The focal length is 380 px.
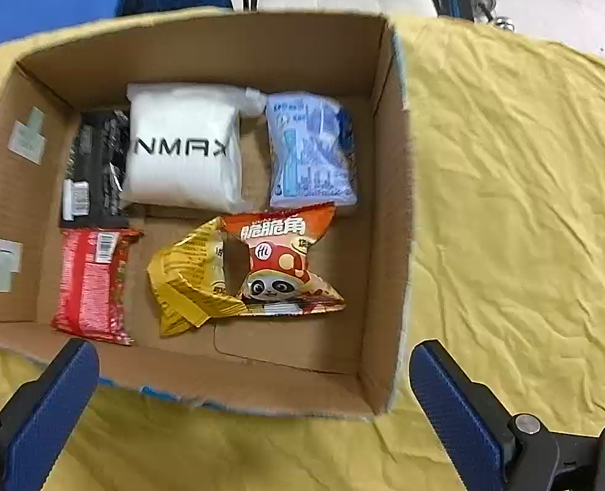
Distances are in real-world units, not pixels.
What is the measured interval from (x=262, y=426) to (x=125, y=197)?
0.725ft

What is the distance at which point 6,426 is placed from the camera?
5.7 cm

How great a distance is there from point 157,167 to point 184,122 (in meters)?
0.041

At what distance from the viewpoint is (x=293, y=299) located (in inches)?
10.26

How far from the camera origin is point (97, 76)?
0.282 metres

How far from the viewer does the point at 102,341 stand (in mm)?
276

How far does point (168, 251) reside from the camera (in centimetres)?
25.5

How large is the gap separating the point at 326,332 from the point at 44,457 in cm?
23.9

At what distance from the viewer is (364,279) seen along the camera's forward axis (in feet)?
0.959

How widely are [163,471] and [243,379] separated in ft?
0.469

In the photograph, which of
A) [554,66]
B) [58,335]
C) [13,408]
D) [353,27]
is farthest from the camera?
[554,66]

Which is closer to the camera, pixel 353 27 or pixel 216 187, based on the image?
pixel 353 27

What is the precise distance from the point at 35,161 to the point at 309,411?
1.081 ft

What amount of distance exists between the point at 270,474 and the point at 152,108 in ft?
1.048

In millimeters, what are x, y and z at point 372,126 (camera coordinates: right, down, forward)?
(61, -100, 304)

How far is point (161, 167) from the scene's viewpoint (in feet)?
0.865

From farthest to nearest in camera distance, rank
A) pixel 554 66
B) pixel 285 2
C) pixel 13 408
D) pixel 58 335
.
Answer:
pixel 285 2 > pixel 554 66 > pixel 58 335 > pixel 13 408

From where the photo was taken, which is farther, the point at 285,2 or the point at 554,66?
the point at 285,2

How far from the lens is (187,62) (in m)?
0.274

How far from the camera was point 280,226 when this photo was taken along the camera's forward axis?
0.254 metres

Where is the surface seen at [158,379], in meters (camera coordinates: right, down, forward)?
(-0.085, 0.083, 0.207)

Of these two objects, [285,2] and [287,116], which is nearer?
[287,116]

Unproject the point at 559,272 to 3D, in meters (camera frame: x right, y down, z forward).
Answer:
(0.243, 0.027, 0.292)
